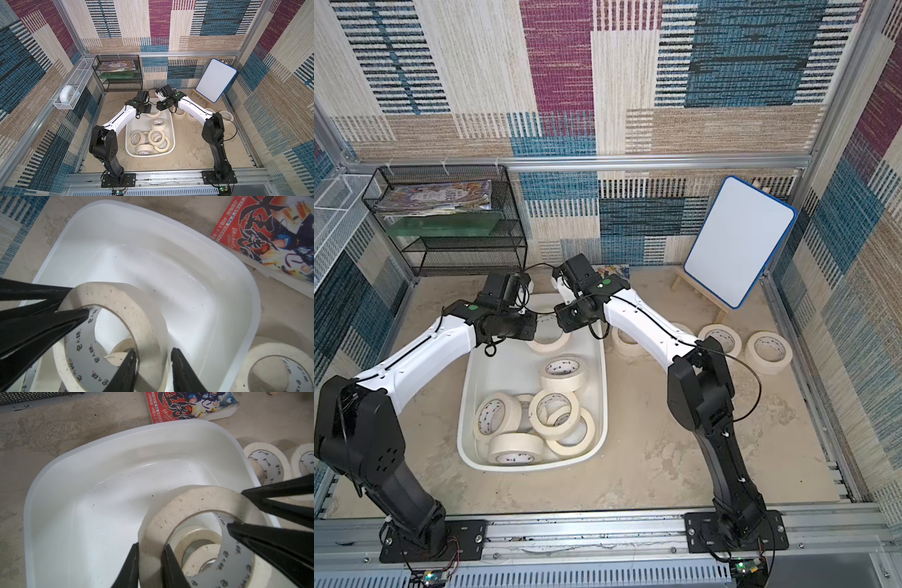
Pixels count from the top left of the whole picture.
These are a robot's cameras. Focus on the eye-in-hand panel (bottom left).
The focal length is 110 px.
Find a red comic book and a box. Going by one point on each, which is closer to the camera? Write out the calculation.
Red comic book: at (187, 407), depth ~ 25.3 cm
Box: at (101, 442), depth ~ 15.7 cm
Compare the depths: 15.7 < 25.3
Closer: box
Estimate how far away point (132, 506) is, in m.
0.23
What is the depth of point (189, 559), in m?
0.16
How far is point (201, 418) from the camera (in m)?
0.25
